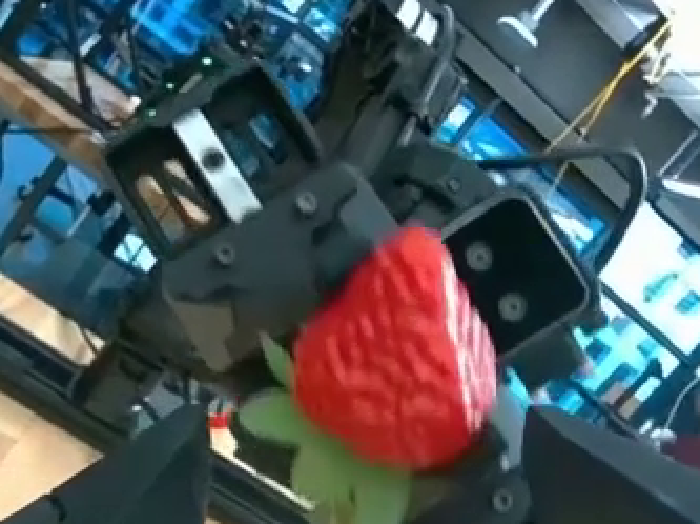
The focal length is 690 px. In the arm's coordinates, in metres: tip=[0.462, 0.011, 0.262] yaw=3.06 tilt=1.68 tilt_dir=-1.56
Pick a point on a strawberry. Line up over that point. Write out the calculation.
Strawberry: pixel (392, 352)
Going straight down, the gripper lands at: (365, 453)
Error right in the image ~ -0.009 m, after correcting for the viewing angle (in raw pixels, the point is right of the landing spot)
Error up in the image ~ -0.008 m, after correcting for the viewing angle (in raw pixels, the point is above the landing spot)
Image right, in the arm's axes = (cos(yaw), sin(yaw)) = (cos(3.06), sin(3.06)) = (-0.997, 0.082)
Image up, in the arm's axes = (-sin(yaw), cos(yaw)) = (-0.082, -0.997)
Move = error right * image right + error up * image up = -0.009 * (-0.997, 0.082) + (-0.008) * (-0.082, -0.997) = (0.010, 0.007) m
New position = tip + move = (0.462, 0.011) + (0.010, 0.007) = (0.472, 0.018) m
Length of the move = sqrt(0.010**2 + 0.007**2) = 0.012 m
Lined up before moving (within 0.02 m)? 0.012 < 0.02, so yes
